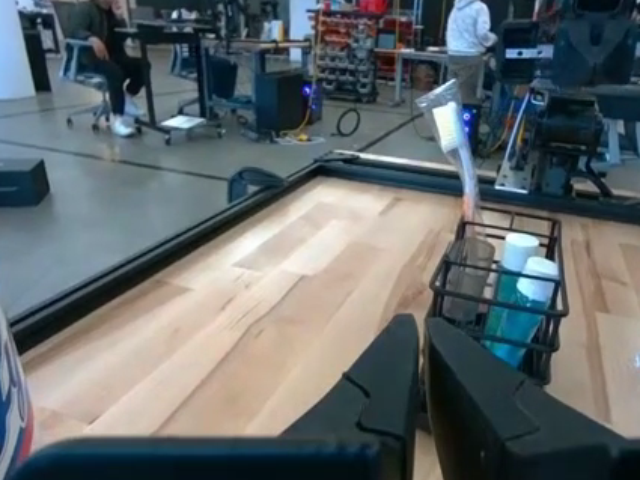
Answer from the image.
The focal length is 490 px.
* **farthest of the surface at (594, 276) and the surface at (17, 224):** the surface at (17, 224)
* **the surface at (457, 393) camera range:** 0.075 metres
* **the surface at (333, 69) camera depth:** 4.316 metres
* **the surface at (606, 21) observed depth:** 0.439 metres
* **closer one (the surface at (316, 268), the surface at (62, 397)):** the surface at (62, 397)
